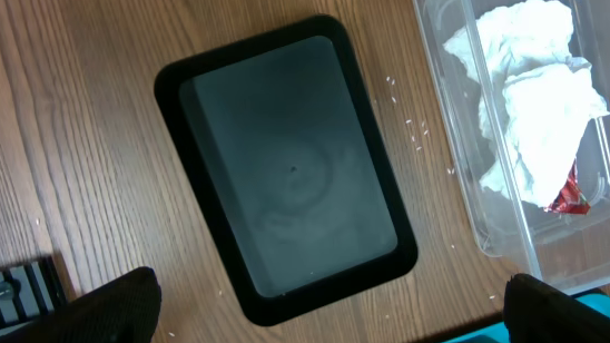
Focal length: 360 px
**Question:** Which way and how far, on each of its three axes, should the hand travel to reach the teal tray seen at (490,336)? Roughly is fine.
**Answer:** 187 millimeters to the right, 305 millimeters down, 222 millimeters forward

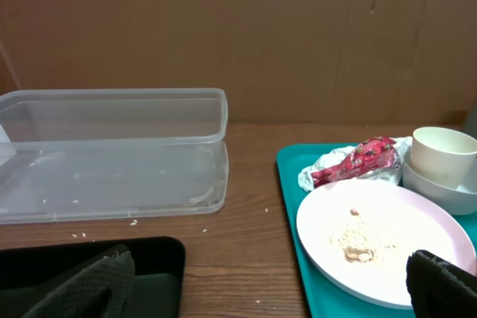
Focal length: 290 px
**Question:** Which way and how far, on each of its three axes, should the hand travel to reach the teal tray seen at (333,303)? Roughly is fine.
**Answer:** 57 millimeters to the right, 162 millimeters down, 107 millimeters forward

